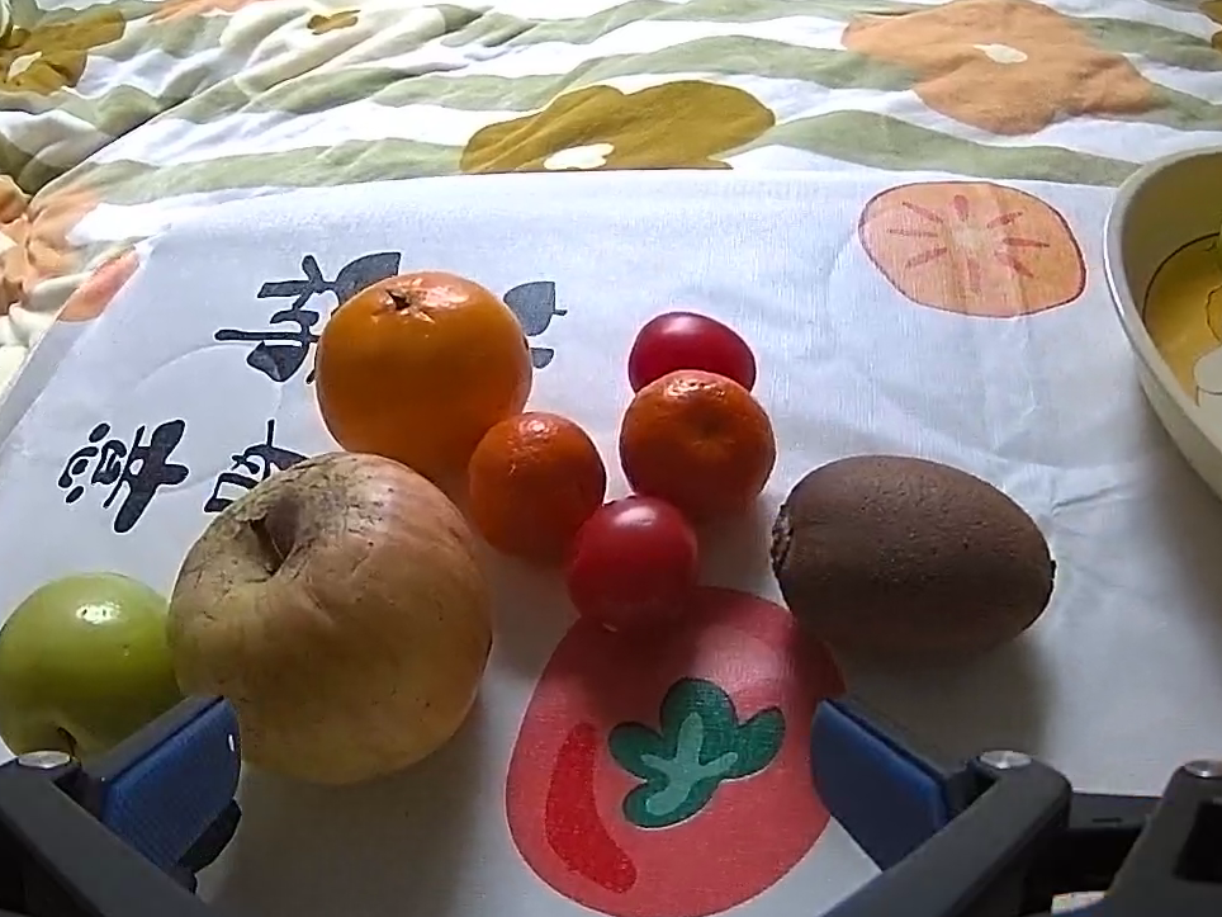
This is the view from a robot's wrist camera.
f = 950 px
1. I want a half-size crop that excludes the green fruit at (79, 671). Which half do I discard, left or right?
Left.
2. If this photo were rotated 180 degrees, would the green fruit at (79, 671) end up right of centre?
Yes.
